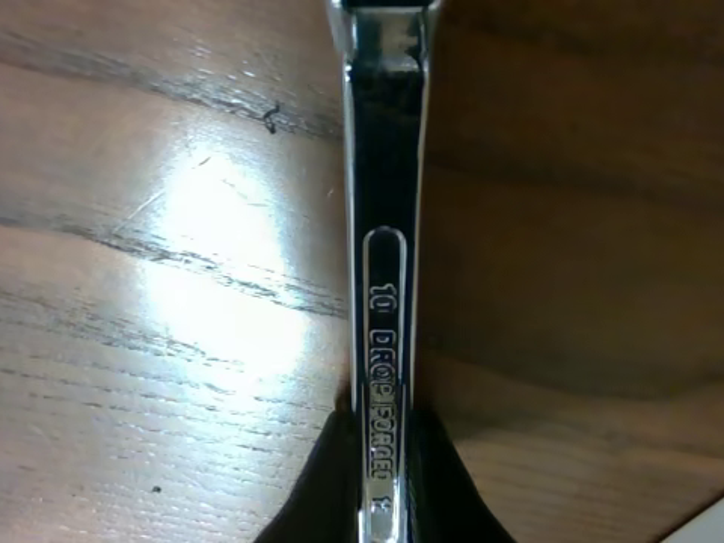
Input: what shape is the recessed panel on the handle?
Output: It's a long, narrow slot with a rounded end.
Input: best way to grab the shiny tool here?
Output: Grip it firmly across the narrow shank, since the polished metal may slip.
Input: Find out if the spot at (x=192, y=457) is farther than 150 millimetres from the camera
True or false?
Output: false
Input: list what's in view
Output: chrome wrench, wood surface, dark gripper fingers, white corner at lower right
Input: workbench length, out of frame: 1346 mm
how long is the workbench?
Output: 1346 mm
